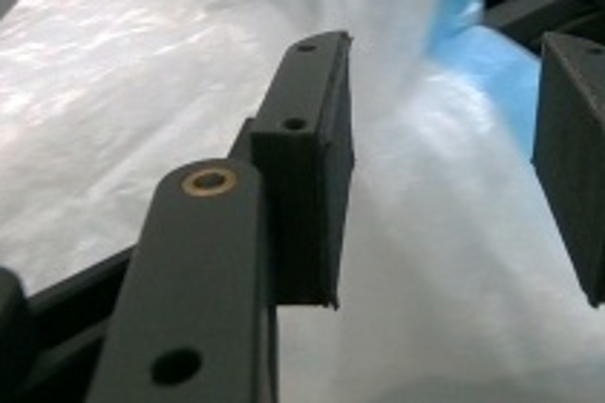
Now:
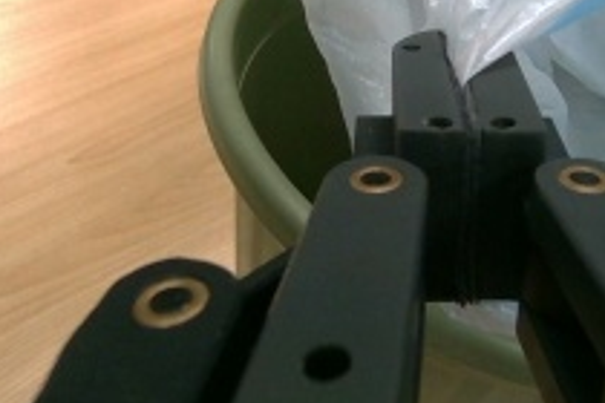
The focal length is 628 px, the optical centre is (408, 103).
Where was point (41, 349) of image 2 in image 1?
out of view
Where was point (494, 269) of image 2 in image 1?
on the gripper
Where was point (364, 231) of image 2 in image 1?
on the gripper
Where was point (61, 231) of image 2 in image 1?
out of view
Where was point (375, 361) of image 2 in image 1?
on the gripper
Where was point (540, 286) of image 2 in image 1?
on the gripper
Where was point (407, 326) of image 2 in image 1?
on the gripper
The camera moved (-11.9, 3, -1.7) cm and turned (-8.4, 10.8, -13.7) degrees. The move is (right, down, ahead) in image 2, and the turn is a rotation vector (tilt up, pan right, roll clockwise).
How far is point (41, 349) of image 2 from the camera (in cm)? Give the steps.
In image 1: out of view, so can't triangulate
Estimated depth: about 29.2 cm
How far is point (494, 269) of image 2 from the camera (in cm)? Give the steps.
In image 1: it moves with the camera, so can't triangulate
Estimated depth: about 9.2 cm
